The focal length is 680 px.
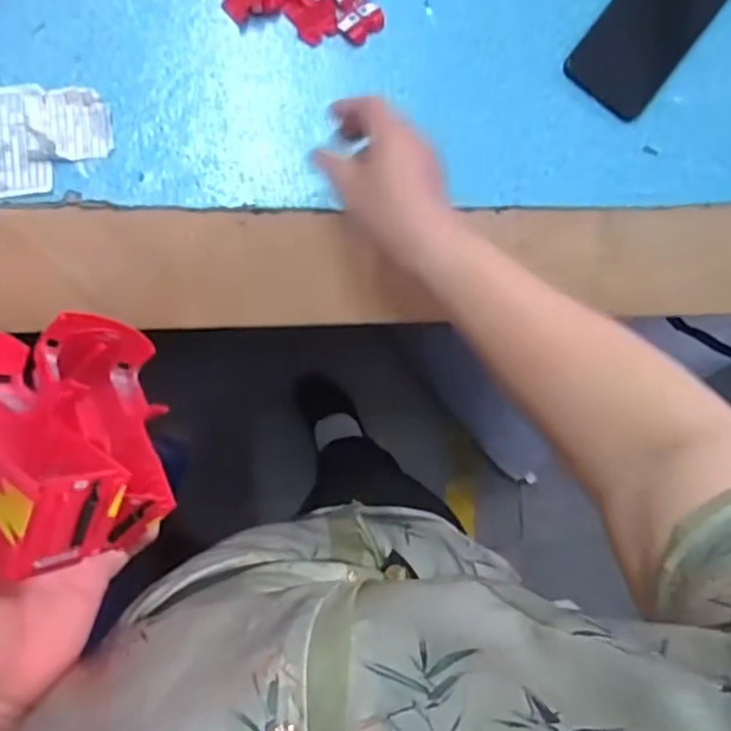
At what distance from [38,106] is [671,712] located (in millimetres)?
575

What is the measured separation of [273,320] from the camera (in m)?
0.560

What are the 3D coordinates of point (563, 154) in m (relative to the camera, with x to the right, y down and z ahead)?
(0.166, -0.178, 0.575)

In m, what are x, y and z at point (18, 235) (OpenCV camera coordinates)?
(-0.274, -0.103, 0.524)

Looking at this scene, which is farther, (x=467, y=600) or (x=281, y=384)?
(x=281, y=384)

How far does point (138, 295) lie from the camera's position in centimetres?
54.0

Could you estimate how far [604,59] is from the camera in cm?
57.0

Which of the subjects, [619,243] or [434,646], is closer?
[434,646]

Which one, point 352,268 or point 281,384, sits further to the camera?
point 281,384

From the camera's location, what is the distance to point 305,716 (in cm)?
21.3

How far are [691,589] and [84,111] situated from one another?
0.533 metres

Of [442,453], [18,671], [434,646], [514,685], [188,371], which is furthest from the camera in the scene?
[442,453]

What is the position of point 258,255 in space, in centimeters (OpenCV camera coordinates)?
(-8.8, -9.1, 55.6)

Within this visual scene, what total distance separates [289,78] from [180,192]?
13.1cm

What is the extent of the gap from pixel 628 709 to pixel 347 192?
35.7 centimetres

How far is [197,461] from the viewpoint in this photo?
1.118 metres

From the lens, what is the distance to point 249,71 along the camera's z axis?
21.72 inches

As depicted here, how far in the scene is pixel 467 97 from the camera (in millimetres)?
566

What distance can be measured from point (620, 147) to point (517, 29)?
0.433 feet

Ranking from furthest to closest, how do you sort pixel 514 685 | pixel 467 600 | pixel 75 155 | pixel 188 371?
pixel 188 371
pixel 75 155
pixel 467 600
pixel 514 685

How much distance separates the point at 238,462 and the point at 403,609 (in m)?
0.940

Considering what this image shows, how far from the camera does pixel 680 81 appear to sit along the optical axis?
0.580 metres

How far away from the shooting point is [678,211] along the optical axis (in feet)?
1.919
